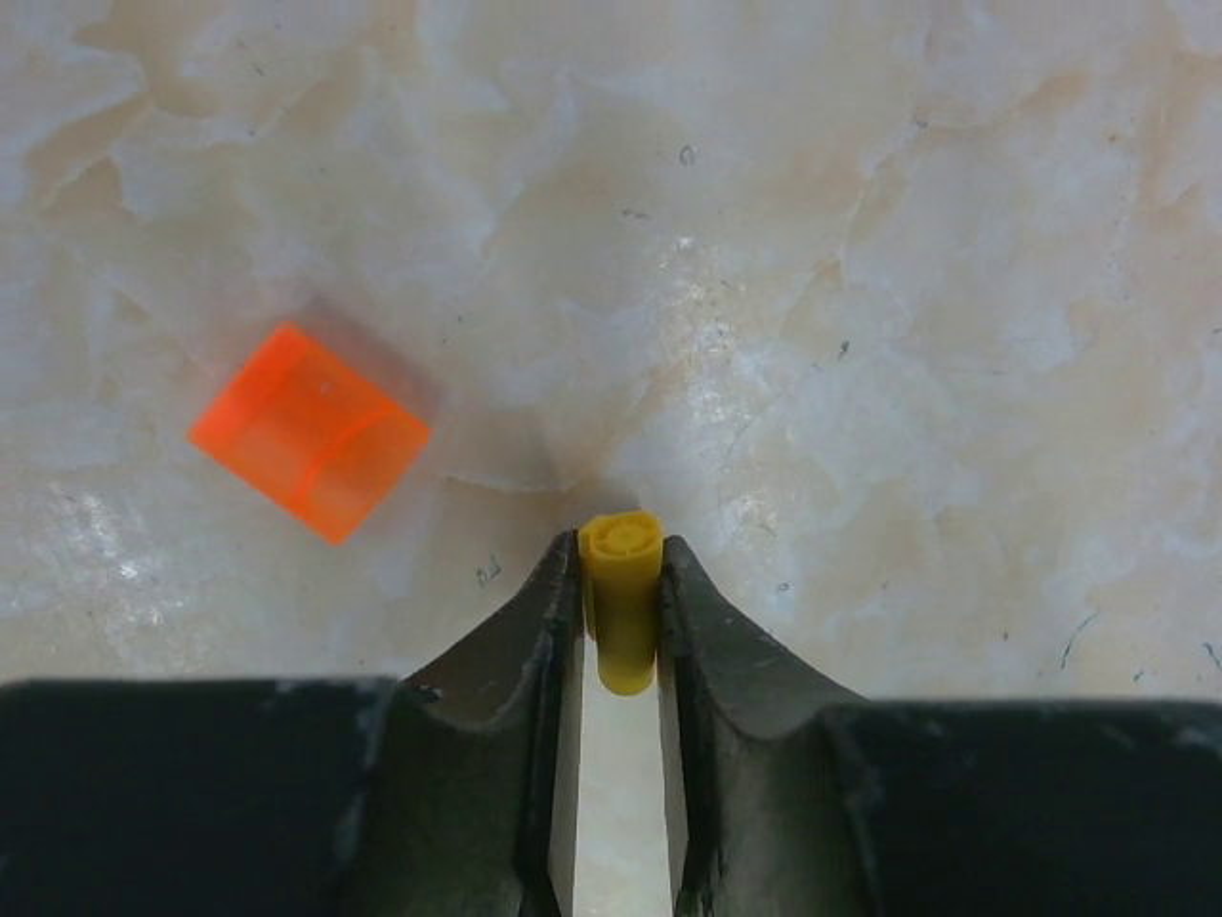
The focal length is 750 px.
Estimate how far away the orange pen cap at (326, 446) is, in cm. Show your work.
Physical span ≈ 3.1 cm
Endpoints: (235, 377), (387, 492)
Span in pixels = √((387 − 235)² + (492 − 377)²) = 191 px
Distance from the camera = focal length × physical span ÷ span in pixels = 750 × 3.1 ÷ 191 = 12.2 cm
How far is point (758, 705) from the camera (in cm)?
7.0
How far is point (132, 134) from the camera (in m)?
0.12
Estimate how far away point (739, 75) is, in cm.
13.7
